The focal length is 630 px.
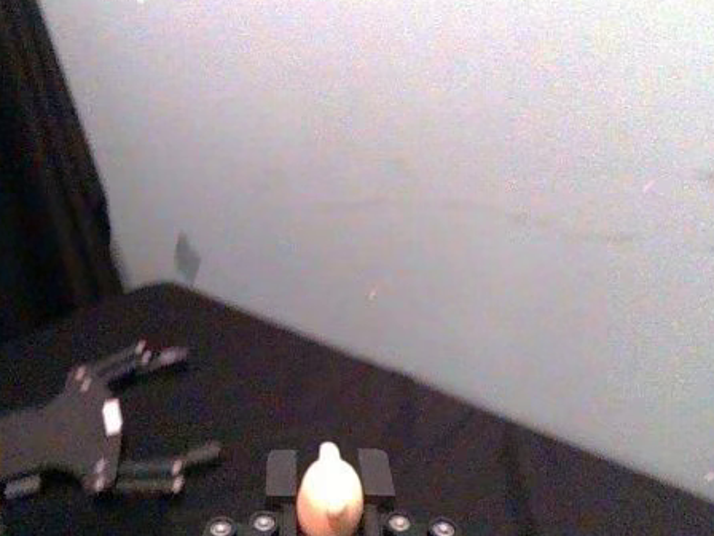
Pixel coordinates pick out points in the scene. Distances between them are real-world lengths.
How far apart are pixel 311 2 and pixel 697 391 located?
15.82 inches

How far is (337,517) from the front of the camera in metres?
0.141

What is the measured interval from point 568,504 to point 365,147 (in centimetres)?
31.1

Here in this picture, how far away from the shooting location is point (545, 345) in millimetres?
488

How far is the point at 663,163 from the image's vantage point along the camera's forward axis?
0.381 m

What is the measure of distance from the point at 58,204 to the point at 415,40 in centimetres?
66.2

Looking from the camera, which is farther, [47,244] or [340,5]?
[47,244]

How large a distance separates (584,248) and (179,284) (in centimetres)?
59.4

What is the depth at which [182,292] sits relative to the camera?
84.0 cm

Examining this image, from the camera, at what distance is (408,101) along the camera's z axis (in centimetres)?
48.6

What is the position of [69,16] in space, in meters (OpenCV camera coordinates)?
(-0.383, -0.336, 0.802)

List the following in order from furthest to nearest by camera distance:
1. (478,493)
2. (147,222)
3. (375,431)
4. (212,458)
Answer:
(147,222) → (375,431) → (478,493) → (212,458)

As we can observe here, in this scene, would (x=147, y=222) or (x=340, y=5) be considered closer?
(x=340, y=5)

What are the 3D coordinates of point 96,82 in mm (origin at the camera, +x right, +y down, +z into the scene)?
(-353, -252, 820)

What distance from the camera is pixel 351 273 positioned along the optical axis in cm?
61.0

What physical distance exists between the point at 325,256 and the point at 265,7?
23.8 centimetres

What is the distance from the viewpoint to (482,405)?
21.92 inches

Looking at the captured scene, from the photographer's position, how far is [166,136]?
0.747 m

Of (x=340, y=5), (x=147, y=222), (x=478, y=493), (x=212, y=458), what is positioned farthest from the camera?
(x=147, y=222)

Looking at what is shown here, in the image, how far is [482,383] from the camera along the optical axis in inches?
21.55

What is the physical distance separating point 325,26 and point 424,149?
0.132 meters

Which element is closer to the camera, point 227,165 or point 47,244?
point 227,165

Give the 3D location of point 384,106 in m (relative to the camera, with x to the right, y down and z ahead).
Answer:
(0.021, -0.129, 0.504)
